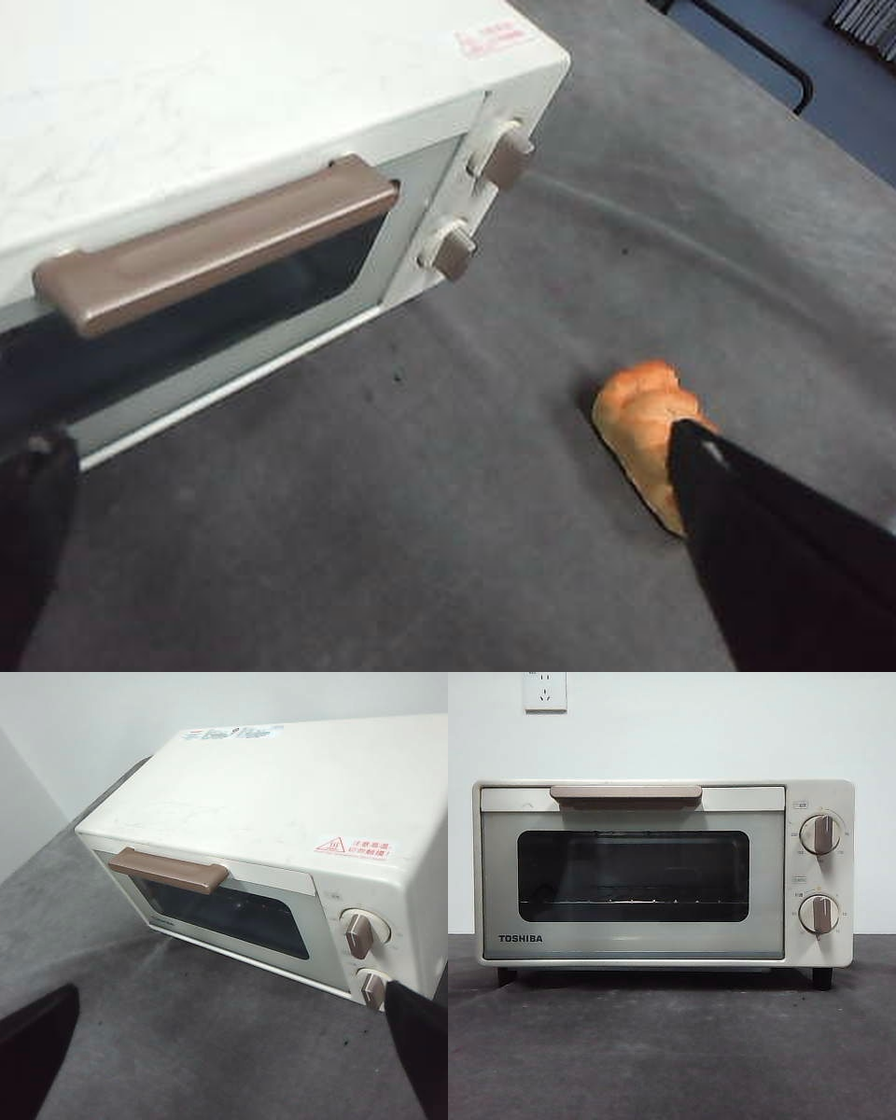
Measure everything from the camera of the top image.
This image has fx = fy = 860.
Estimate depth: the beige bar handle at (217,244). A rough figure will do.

Along the camera's viewing axis, the beige bar handle at (217,244) is 28 centimeters out.

